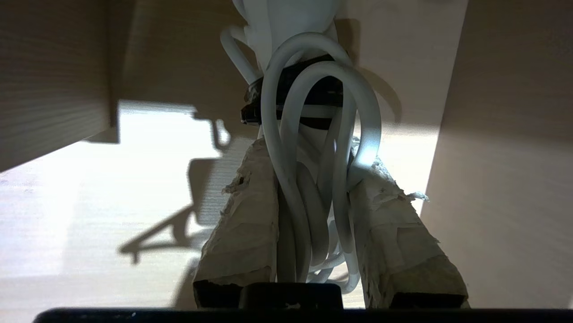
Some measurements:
> Please report the distance between the lens and pixel 231,132.
0.224 m
> depth of pixel 349,19
0.215 m
> So which is further, pixel 187,262 or pixel 96,143?
pixel 187,262
